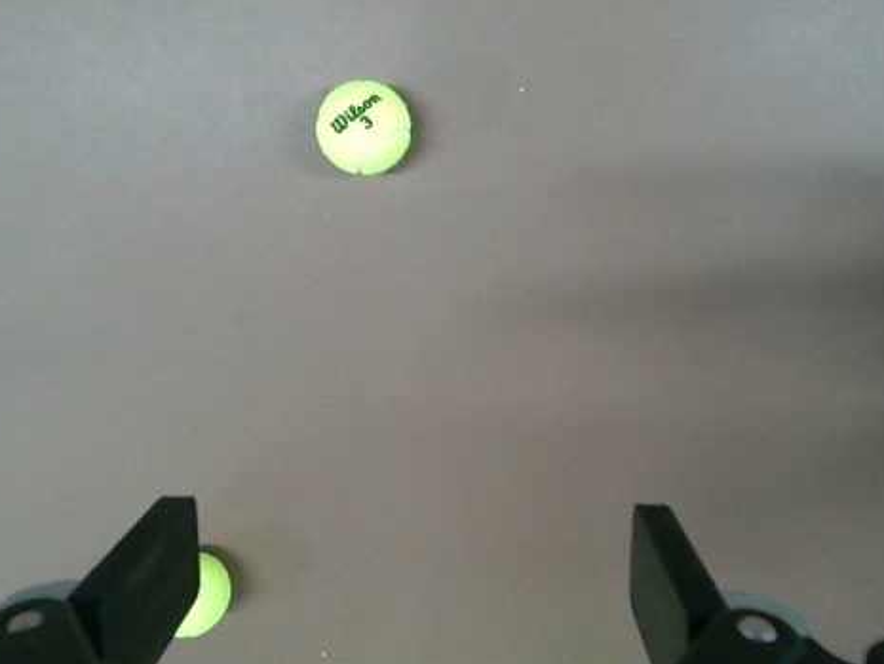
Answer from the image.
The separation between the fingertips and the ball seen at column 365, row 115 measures 16 inches.
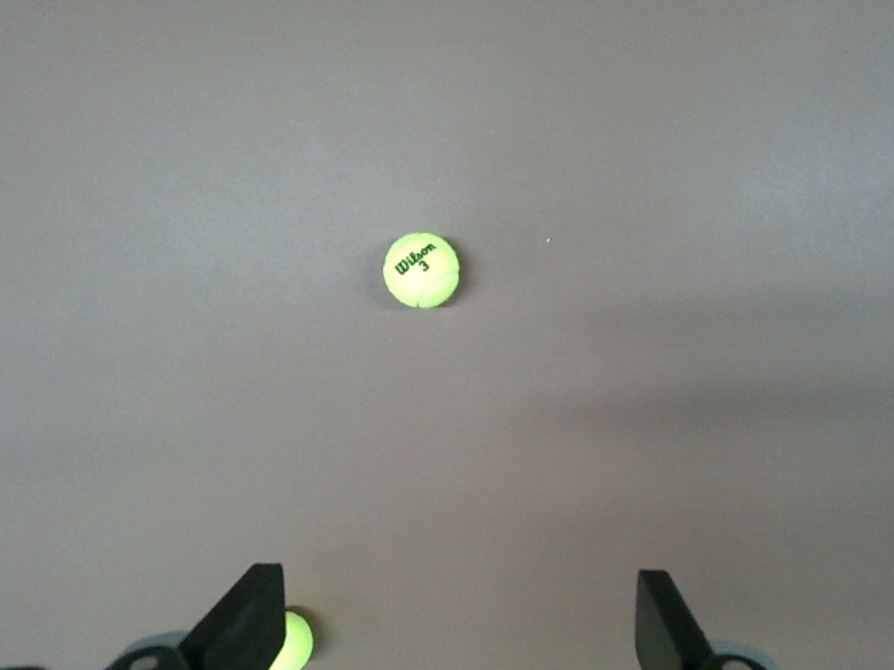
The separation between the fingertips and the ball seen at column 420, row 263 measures 16 inches.
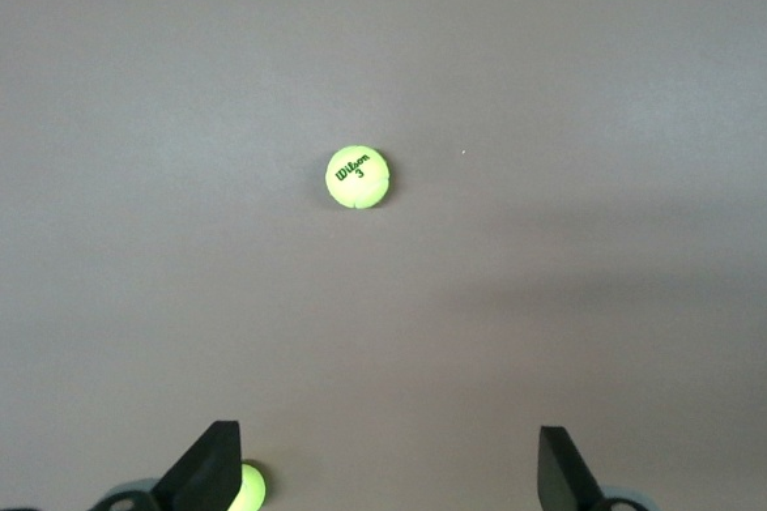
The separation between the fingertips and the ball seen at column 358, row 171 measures 16 inches.
